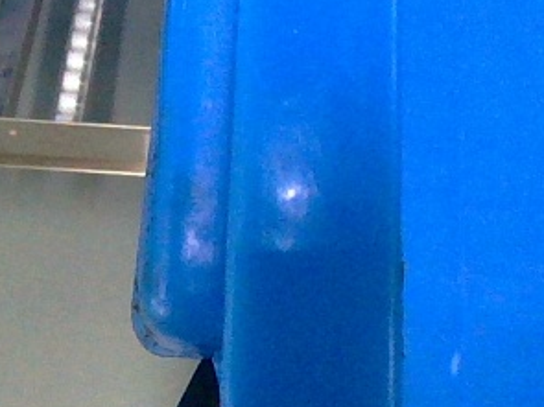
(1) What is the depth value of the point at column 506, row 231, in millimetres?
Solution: 242 millimetres.
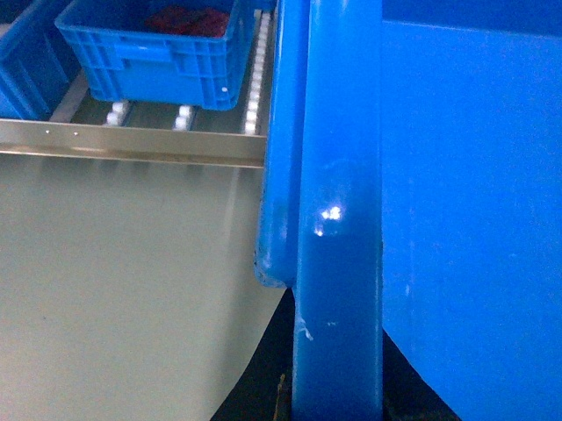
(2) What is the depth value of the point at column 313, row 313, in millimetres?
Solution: 64 millimetres.
